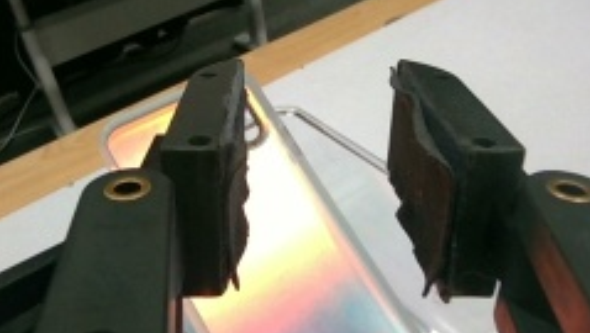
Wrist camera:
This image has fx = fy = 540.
| deeper of pixel (75, 144) and pixel (556, 233) | Pixel (75, 144) |
| depth separation pixel (396, 312) to pixel (527, 16) | 246 millimetres |
| farthest of pixel (297, 159) and pixel (159, 188) | Pixel (297, 159) |
| measured depth of pixel (25, 45) | 1402 millimetres |
